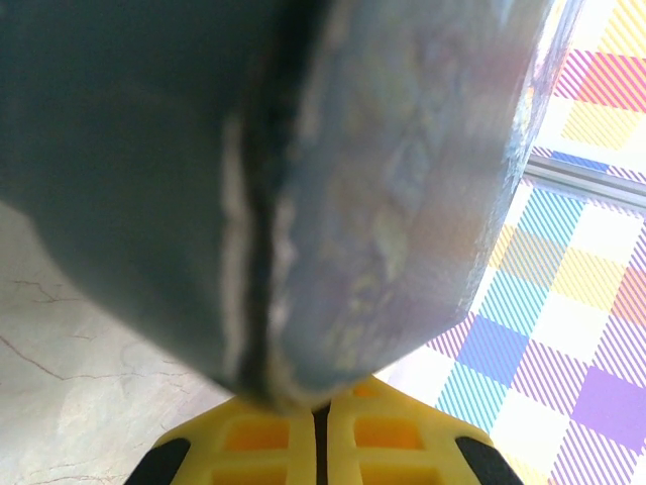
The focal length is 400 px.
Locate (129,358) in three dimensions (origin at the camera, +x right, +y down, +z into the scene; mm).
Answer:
(-59, 36, 124)

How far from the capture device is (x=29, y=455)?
107 millimetres

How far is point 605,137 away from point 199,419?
0.739 m

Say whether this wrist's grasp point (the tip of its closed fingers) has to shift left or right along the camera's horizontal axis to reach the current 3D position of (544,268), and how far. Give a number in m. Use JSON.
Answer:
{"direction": "right", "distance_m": 0.390}

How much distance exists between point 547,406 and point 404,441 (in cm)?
66.1

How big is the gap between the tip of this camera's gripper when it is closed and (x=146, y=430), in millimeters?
90

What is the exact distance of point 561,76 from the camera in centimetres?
54.9

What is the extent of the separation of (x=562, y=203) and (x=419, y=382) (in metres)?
0.411

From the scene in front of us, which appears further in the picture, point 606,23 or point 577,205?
point 577,205

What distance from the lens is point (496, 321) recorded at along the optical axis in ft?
2.186

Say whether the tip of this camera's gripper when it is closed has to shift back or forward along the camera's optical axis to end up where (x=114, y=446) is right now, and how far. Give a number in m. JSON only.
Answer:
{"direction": "forward", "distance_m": 0.041}

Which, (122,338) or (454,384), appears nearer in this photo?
(122,338)

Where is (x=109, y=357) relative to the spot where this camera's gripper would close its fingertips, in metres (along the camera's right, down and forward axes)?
(-0.063, -0.001, 0.024)

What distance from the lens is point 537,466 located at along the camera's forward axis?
0.574 meters

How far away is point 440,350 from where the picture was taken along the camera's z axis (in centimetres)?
67.4

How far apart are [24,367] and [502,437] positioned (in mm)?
671

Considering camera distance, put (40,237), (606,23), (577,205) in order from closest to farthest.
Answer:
(40,237), (606,23), (577,205)

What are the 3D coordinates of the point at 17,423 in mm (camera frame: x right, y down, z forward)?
(-76, 46, 100)

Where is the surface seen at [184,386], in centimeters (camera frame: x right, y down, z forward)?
(-5.2, 5.6, 15.6)

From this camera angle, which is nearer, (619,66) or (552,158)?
(619,66)

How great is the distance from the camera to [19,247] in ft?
0.275

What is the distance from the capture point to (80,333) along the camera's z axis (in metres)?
0.105

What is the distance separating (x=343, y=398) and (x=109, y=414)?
0.091m

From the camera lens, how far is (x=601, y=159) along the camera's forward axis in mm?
649

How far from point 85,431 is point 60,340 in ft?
0.128

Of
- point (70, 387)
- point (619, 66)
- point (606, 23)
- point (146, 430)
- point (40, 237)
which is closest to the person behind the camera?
point (40, 237)

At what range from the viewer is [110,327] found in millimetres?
113
